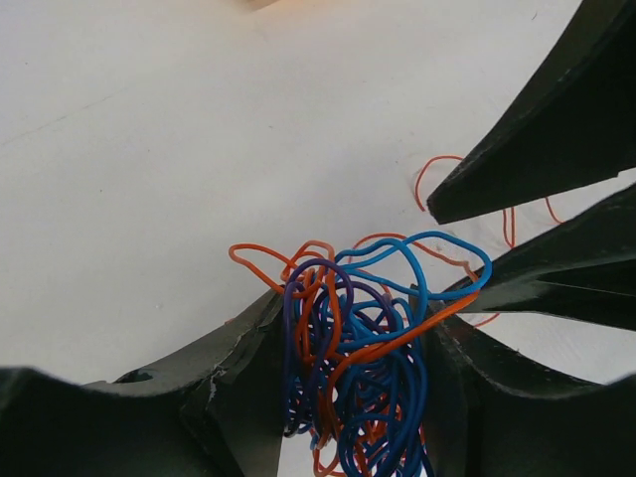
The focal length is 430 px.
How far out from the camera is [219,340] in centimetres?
9.6

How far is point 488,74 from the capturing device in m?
0.35

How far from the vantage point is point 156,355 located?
26.3cm

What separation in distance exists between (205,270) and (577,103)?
0.23m

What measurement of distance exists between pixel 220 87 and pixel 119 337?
18.1cm

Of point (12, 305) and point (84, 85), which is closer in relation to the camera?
point (12, 305)

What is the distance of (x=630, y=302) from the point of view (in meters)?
0.12

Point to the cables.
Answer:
[365,349]

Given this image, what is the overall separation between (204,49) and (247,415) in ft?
1.00

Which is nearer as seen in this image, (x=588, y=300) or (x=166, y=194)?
(x=588, y=300)

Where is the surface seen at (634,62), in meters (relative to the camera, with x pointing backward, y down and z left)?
(-0.105, -0.046, -0.082)

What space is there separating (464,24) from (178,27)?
23.3cm

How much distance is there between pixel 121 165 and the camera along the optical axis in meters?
0.29

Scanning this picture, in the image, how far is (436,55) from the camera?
349mm

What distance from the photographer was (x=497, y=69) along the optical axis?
1.153ft

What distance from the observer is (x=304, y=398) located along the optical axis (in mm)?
123

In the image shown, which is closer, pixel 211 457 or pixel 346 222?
pixel 211 457

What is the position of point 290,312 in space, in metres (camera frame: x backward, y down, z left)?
(-0.125, 0.021, 0.008)
